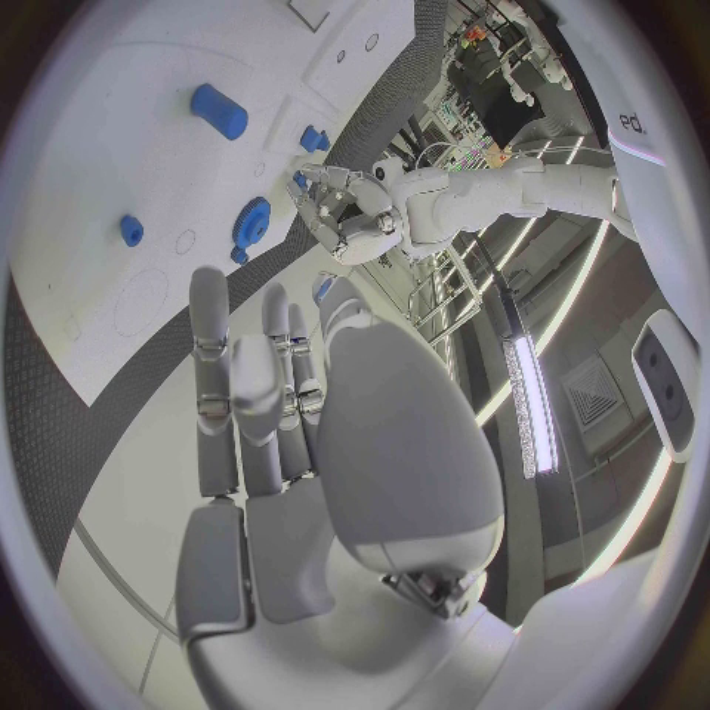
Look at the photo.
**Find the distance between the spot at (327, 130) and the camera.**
Approx. 21.1 cm.

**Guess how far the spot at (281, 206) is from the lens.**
Approx. 27.9 cm.

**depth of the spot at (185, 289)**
Approx. 18.3 cm.

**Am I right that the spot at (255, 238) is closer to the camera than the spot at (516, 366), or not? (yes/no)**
Yes.

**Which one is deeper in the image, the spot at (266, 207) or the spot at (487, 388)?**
The spot at (487, 388).

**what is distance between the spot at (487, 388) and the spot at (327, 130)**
Approx. 282.9 cm.

